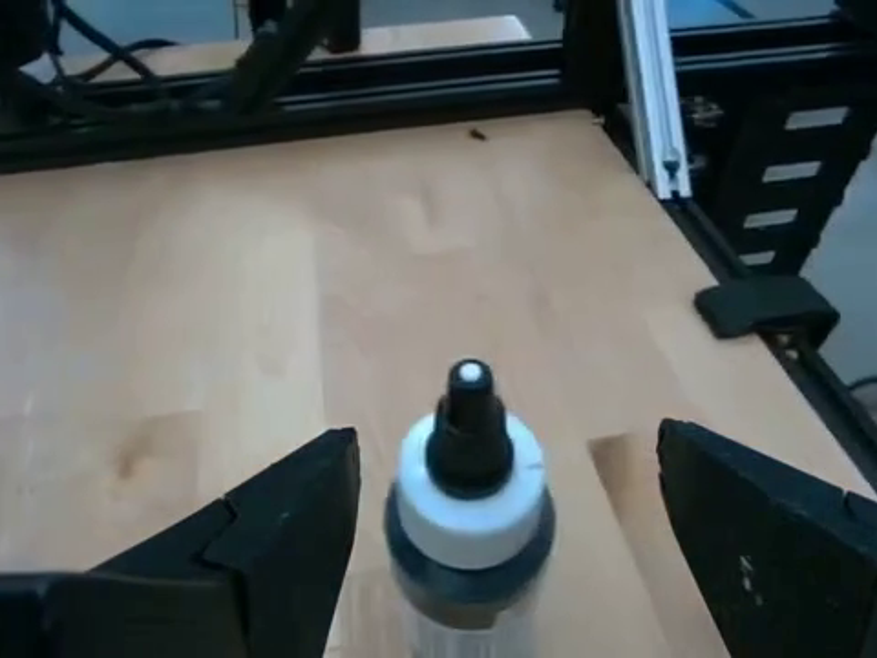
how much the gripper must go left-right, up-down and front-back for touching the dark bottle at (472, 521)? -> 0.3 inches left / 0.2 inches down / 0.7 inches back
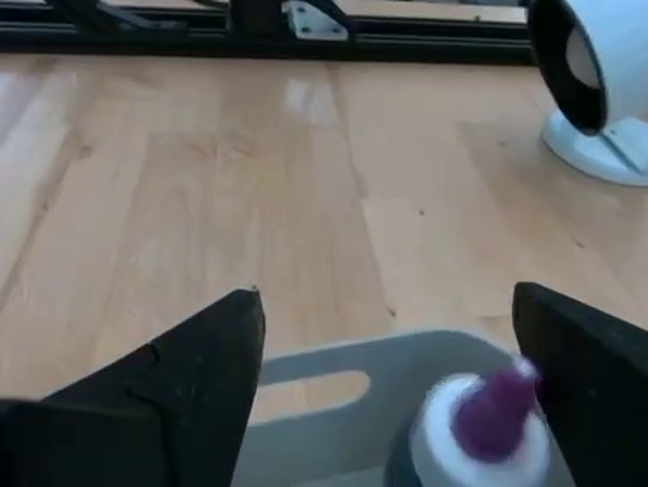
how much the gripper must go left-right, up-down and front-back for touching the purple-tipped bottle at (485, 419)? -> 0.7 inches right / 0.6 inches down / 0.7 inches back
